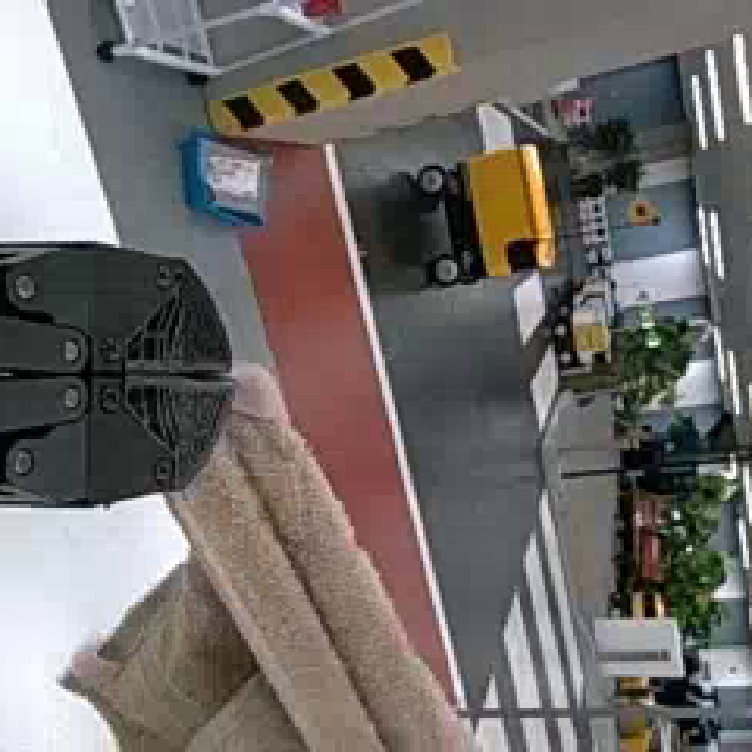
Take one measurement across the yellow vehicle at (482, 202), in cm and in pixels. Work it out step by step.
True size ~ 67.6 cm
Edges: (474, 159), (495, 273)
Size in pixels = sqrt((495 - 474)**2 + (273 - 159)**2) = 116 px
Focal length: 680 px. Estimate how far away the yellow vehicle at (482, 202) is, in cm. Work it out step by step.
Distance = focal length * true size / size in pixels = 680 * 67.6 / 116 = 396.3 cm
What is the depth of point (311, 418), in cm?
248.6
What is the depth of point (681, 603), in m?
9.991
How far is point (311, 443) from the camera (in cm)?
245.5
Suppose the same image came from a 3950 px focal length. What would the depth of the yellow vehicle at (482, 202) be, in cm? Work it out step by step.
Distance = focal length * true size / size in pixels = 3950 * 67.6 / 116 = 2301.9 cm
